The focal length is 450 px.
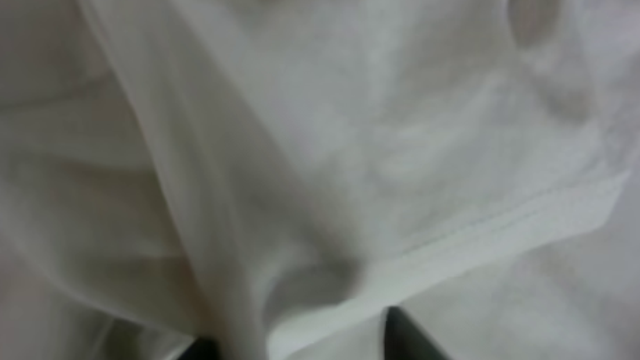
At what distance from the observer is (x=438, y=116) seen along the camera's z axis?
10.4 cm

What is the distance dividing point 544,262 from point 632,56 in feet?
0.232

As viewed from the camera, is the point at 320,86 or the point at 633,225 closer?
the point at 320,86

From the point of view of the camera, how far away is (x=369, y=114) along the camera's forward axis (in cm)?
10.0

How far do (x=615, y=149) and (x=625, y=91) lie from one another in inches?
0.64

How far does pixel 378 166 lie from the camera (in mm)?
103

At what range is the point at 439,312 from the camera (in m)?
0.141

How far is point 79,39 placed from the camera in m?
0.087

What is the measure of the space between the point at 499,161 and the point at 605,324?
0.333 ft

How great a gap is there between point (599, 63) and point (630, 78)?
0.040ft

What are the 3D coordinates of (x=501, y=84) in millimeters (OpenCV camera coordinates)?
(44, -23, 108)

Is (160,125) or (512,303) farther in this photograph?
(512,303)

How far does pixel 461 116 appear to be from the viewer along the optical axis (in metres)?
0.106

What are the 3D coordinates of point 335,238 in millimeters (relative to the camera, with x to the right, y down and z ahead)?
(3, 13, 103)

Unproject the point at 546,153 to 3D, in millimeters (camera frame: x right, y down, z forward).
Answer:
(57, -7, 114)

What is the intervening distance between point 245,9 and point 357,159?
0.039 metres

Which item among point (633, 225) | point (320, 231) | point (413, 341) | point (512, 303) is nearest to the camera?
point (413, 341)

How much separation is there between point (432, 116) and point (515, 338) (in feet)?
0.303

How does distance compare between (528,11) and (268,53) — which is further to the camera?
(528,11)

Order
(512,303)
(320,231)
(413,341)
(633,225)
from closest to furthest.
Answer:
(413,341) < (320,231) < (512,303) < (633,225)

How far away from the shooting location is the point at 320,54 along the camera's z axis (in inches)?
3.65

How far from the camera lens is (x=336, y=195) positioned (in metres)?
0.101

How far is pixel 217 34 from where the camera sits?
3.37 inches
